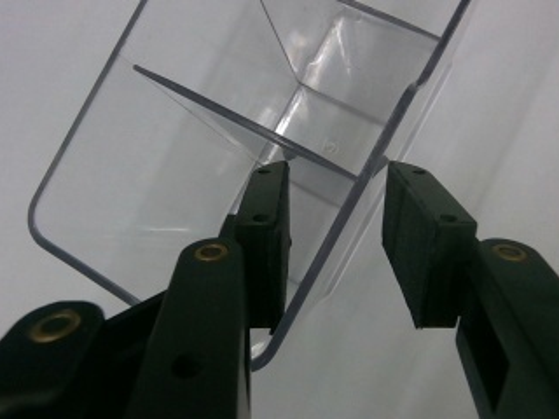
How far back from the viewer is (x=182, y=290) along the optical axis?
6.9 centimetres

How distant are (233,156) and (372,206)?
0.072 m

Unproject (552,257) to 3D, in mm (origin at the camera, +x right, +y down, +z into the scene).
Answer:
(115, 20, 149)

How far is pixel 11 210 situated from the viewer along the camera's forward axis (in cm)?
21.6

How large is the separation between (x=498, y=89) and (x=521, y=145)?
0.089 feet

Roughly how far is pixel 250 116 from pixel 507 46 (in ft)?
0.401

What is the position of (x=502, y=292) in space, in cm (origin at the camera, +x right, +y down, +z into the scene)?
(3.7, 1.4, 6.0)

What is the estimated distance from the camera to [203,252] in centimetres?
8.0

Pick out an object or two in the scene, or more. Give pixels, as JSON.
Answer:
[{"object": "clear bin", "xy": [205, 131]}]

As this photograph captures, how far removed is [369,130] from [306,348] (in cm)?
10.4

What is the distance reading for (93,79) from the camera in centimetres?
21.2

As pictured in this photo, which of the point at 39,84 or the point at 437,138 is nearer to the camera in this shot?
the point at 437,138

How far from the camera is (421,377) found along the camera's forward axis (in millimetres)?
158

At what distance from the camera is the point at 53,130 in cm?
21.5

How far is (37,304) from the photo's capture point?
20.7 centimetres

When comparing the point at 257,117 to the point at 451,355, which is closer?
the point at 451,355

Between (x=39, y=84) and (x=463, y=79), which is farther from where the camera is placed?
(x=39, y=84)

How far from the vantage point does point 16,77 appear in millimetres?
224
